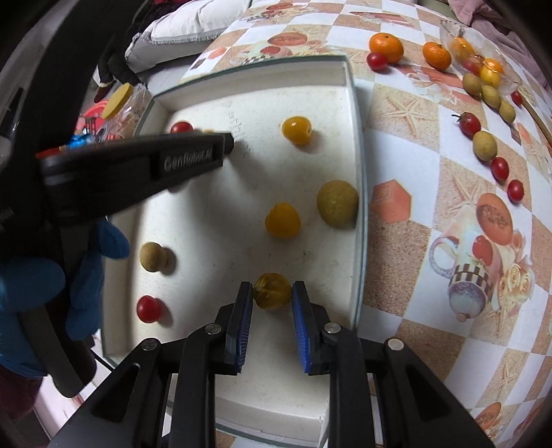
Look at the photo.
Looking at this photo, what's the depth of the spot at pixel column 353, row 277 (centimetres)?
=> 12.4
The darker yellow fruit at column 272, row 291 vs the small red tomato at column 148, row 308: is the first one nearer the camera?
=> yes
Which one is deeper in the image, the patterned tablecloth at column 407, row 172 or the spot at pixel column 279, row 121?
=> spot at pixel column 279, row 121
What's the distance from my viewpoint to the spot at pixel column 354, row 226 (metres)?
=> 0.129
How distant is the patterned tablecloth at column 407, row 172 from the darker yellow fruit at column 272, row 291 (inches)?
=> 4.9
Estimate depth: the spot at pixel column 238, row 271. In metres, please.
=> 0.144
